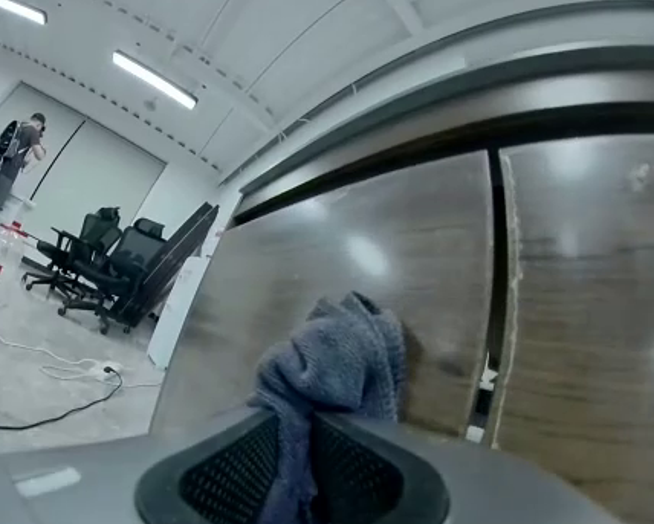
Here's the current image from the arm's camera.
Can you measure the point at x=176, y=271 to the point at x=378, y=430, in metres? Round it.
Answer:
About 2.69 metres.
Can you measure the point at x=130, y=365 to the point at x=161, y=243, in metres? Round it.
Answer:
About 1.39 metres.
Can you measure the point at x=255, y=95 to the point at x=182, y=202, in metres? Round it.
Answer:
About 2.00 metres.
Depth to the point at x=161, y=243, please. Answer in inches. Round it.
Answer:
About 78 inches.
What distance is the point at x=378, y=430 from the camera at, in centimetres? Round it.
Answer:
About 7 centimetres.
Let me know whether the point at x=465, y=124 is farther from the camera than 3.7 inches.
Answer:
Yes.
